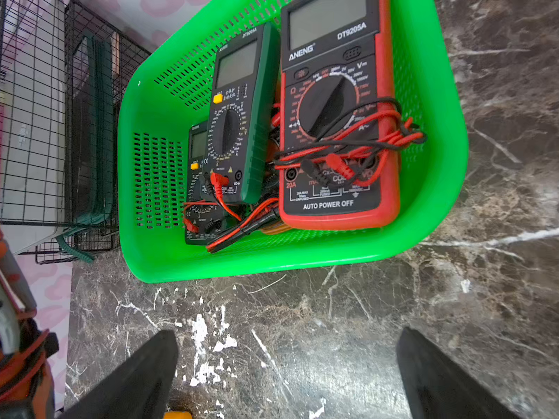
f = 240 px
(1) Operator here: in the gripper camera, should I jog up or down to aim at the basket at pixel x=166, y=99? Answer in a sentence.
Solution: In the camera picture, the vertical way to aim at the basket at pixel x=166, y=99 is up.
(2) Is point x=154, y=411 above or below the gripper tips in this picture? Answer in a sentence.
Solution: Point x=154, y=411 appears below the gripper tips in the picture.
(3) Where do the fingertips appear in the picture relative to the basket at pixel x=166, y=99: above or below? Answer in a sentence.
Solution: The fingertips appear below the basket at pixel x=166, y=99 in the picture.
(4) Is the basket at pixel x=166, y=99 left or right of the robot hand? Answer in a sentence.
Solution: The basket at pixel x=166, y=99 is positioned to the gripper's left.
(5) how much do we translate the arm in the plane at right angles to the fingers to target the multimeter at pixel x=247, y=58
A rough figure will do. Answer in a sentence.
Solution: In the wrist camera view, aligning the jaws with the multimeter at pixel x=247, y=58 takes a move of 0.04 meters to the left and 0.11 meters up.
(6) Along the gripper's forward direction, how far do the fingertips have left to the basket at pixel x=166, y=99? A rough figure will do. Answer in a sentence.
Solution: Looking down the gripper's axis, the fingertips are behind the basket at pixel x=166, y=99 by 0.31 meters.
